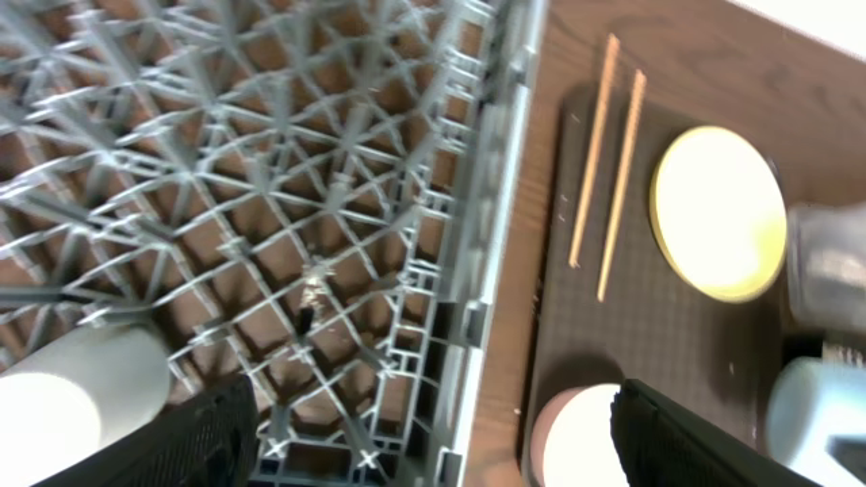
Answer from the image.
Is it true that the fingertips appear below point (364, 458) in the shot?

No.

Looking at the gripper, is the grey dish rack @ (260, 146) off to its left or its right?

Hmm, left.

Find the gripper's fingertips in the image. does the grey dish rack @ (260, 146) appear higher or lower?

In the image, the grey dish rack @ (260, 146) appears higher than the gripper's fingertips.

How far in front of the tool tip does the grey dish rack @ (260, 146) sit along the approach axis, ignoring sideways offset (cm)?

26.6cm in the pointing direction.

